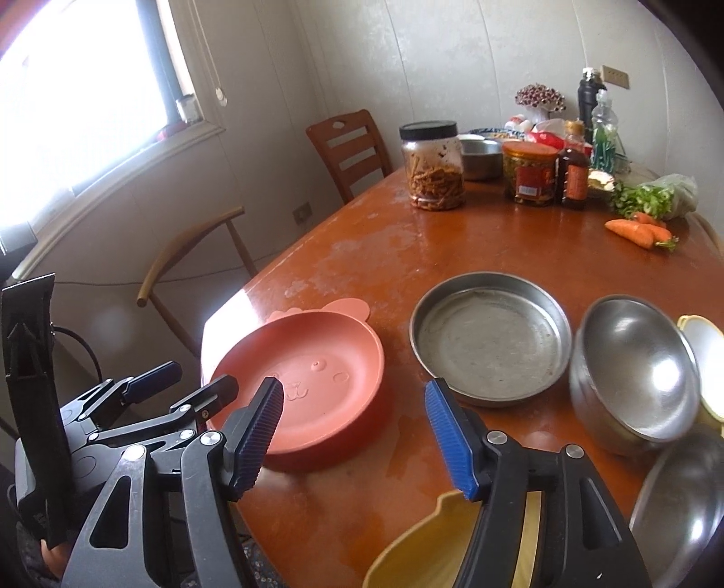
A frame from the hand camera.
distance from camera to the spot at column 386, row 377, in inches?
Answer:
8.8
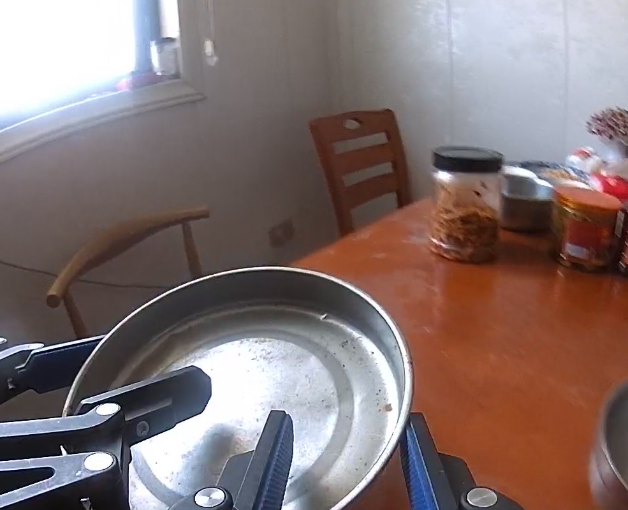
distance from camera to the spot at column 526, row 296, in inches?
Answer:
15.5
